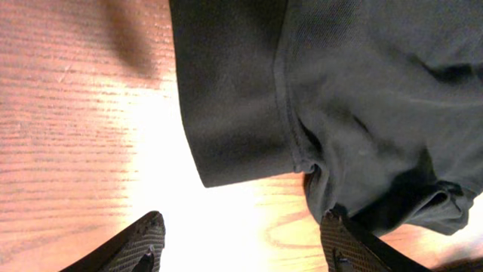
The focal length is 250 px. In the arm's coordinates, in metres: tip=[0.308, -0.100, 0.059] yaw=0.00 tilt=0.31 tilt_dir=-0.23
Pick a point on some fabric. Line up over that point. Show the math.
Fabric: at (330, 86)
Spot straight below the gripper: (210, 139)
Gap right in the picture ≈ 0.080 m
Gap up in the picture ≈ 0.027 m
Picture right, in the arm's axes = (cos(yaw), sin(yaw)) = (cos(0.00), sin(0.00)) = (1.000, 0.000)
Picture up, in the arm's axes = (-sin(yaw), cos(yaw)) = (0.000, 1.000)
Move = gap right × picture right + gap up × picture up = 0.080 × (1.000, 0.000) + 0.027 × (0.000, 1.000) = (0.080, 0.027) m
New position = tip + move = (0.308, -0.100) + (0.080, 0.027) = (0.388, -0.073) m
Length of the move = √(0.080² + 0.027²) = 0.084 m
Already lined up (within 0.02 m)? 0.084 ≥ 0.02, so no
